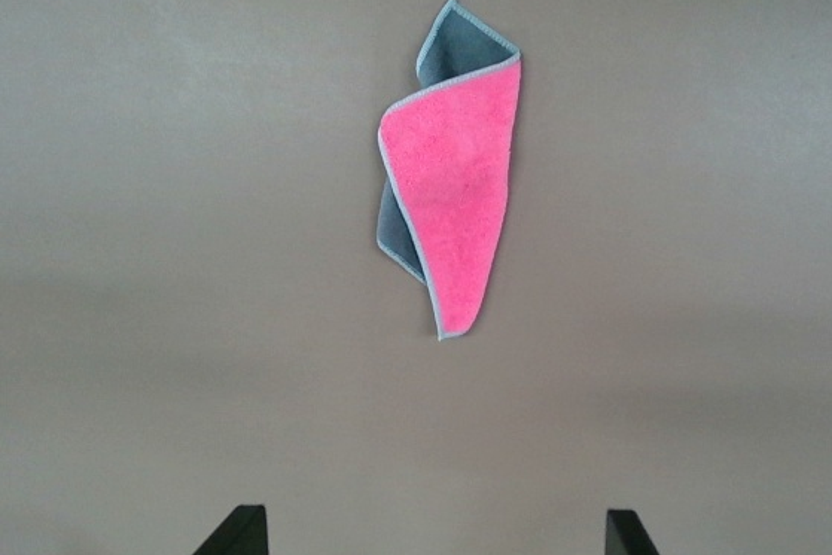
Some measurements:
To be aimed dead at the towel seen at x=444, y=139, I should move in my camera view up.
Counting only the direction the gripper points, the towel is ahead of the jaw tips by 15.4 inches.
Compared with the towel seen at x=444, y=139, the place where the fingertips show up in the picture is lower.
